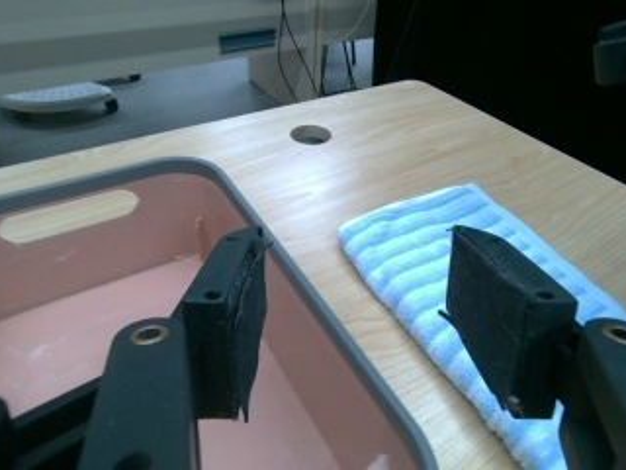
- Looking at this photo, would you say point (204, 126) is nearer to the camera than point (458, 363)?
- no
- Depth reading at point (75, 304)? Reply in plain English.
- The camera is 30.2 centimetres from point (75, 304).
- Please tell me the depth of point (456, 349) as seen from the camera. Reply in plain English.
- Estimated at 26.6 centimetres.
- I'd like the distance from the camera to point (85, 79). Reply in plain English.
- It's roughly 127.6 centimetres from the lens.
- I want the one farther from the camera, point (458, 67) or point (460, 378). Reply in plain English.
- It would be point (458, 67).
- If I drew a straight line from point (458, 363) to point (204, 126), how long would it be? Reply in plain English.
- ~40.1 centimetres
